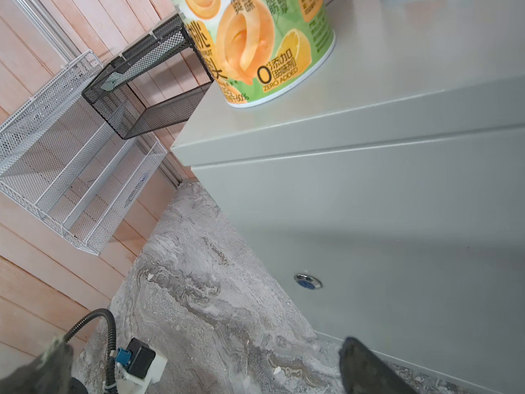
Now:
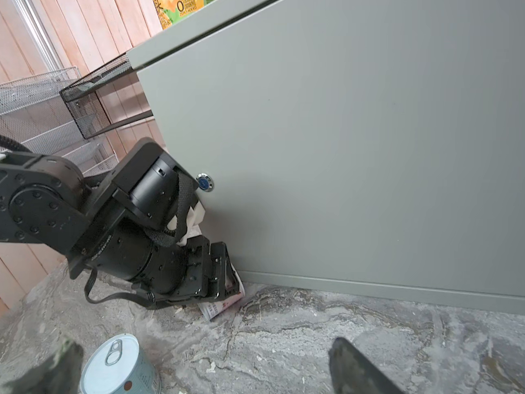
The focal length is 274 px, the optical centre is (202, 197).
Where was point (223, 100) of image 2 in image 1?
[357, 231]
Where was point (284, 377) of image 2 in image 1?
out of view
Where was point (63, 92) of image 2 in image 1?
[86, 94]
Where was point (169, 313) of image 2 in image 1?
[265, 372]
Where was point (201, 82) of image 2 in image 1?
[315, 207]
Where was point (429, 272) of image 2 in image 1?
out of view
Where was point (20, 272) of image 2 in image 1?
[98, 280]
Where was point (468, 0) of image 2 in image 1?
out of view
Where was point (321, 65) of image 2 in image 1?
out of view
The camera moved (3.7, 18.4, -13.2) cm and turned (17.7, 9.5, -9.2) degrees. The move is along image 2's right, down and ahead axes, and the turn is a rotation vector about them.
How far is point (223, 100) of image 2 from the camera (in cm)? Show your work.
Same point in image 1: (357, 231)
Lens distortion: small, but non-square pixels can throw off triangulation
Estimated depth: about 29.8 cm
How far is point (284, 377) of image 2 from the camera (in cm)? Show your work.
Same point in image 1: out of view, so can't triangulate
Estimated depth: about 30.1 cm
